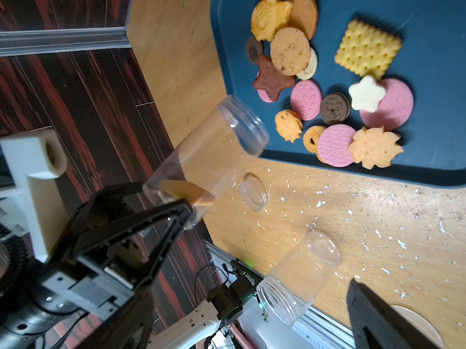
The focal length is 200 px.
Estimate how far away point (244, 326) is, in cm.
90.1
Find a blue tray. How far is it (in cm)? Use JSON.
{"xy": [457, 62], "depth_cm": 14.3}
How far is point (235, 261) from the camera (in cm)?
66.5
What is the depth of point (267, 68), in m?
0.239
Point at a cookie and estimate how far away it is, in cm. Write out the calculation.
Position in the image: (331, 103)
Edges: (331, 93), (339, 122)
Span in pixels = √((339 − 331)² + (122 − 93)²) = 30 px
Actual span ≈ 2.9 cm
Distance from the camera = focal length × actual span ÷ span in pixels = 200 × 2.9 ÷ 30 = 19.3 cm
